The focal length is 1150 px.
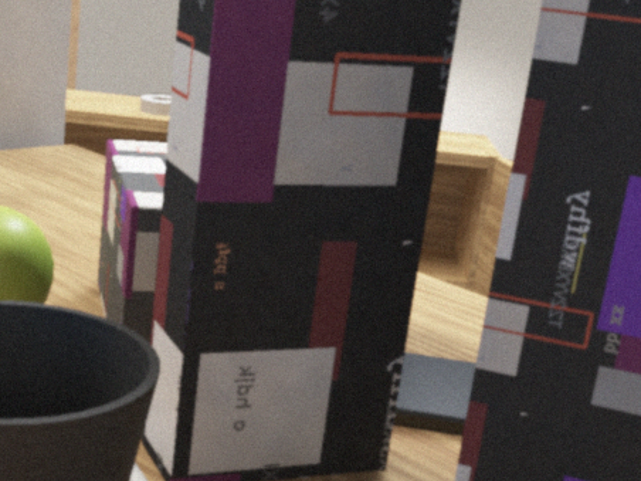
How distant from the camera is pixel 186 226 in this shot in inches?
15.38

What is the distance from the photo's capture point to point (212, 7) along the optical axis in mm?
366

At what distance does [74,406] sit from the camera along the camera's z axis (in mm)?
355

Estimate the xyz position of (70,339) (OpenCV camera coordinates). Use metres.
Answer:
(-0.078, 0.031, 0.354)

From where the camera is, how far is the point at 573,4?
327mm

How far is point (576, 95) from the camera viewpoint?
1.092 ft

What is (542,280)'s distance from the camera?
0.348 metres

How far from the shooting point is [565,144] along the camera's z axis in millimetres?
337

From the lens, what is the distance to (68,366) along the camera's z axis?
355 millimetres

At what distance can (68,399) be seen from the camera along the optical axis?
356 millimetres

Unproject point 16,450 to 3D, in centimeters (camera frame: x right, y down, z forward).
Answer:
(-7.6, 5.2, 27.9)

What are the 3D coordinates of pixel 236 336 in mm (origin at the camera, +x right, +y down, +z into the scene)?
(-30, 34, 402)
